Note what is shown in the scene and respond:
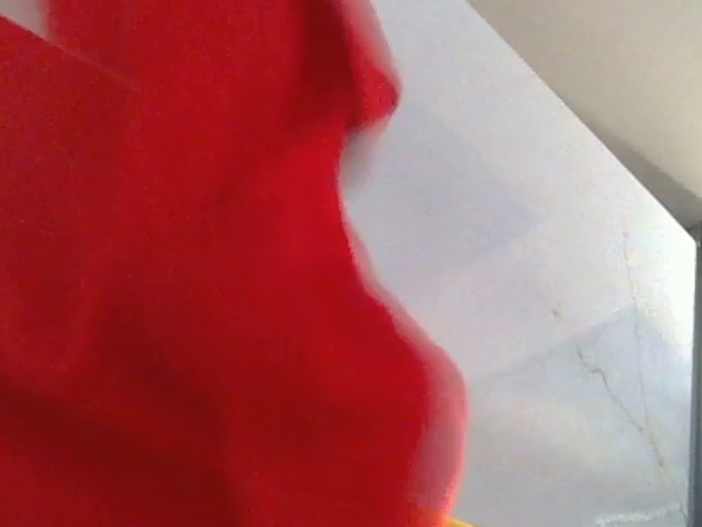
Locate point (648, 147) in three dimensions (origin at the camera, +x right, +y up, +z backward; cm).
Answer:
(23.4, 9.1, -55.5)

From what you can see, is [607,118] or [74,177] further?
[607,118]

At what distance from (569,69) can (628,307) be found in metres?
0.215

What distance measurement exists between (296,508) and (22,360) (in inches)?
5.07

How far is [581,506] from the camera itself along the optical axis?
1.002ft

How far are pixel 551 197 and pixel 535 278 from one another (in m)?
0.070

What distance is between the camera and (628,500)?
328mm

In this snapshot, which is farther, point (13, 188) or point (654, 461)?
point (654, 461)

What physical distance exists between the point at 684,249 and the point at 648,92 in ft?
0.404

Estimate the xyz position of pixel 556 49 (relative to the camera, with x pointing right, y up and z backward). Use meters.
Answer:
(0.154, 0.160, -0.530)

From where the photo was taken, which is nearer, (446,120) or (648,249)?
(446,120)

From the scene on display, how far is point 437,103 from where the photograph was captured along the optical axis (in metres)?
0.382

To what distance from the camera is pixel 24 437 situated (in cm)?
17.4

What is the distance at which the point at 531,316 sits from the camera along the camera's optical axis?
1.135ft

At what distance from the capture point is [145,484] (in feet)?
0.589

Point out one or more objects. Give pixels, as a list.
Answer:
- t-shirt (304, 387)

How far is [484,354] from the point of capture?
0.312 meters

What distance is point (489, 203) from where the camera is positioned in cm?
36.9
